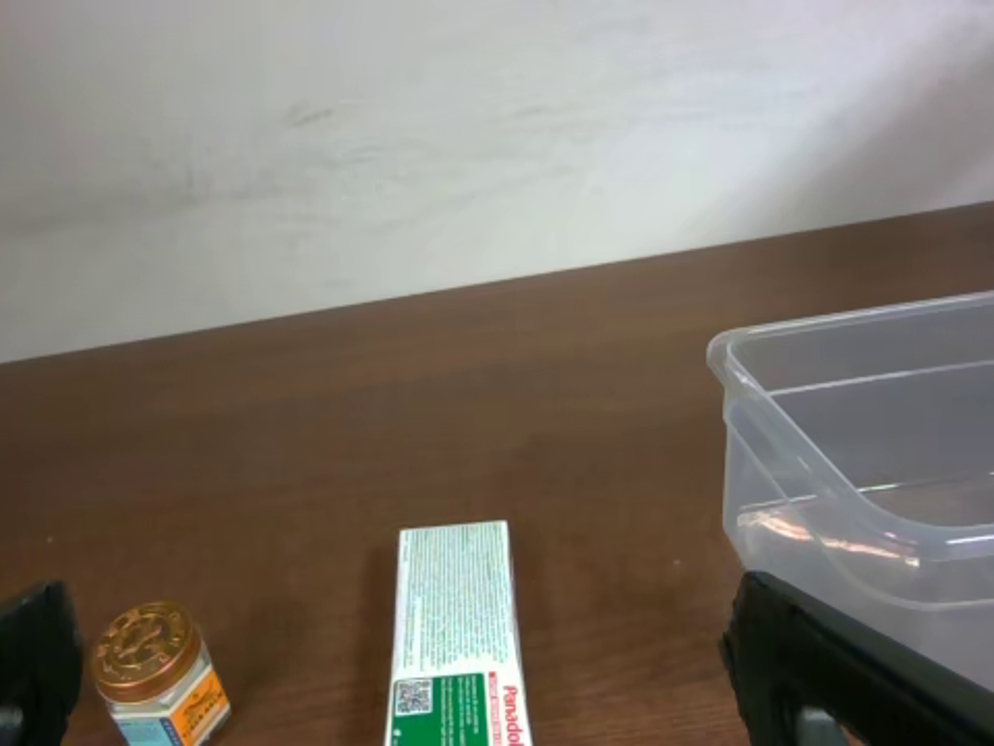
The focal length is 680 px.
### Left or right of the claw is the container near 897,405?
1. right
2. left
1

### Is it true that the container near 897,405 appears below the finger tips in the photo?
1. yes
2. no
2

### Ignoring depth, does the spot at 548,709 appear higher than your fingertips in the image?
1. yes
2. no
2

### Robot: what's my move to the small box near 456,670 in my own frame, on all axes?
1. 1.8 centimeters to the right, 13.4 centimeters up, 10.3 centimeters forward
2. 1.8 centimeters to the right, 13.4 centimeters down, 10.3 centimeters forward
2

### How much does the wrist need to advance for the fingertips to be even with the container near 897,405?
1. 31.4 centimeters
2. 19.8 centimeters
2

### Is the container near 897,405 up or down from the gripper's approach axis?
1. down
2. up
1

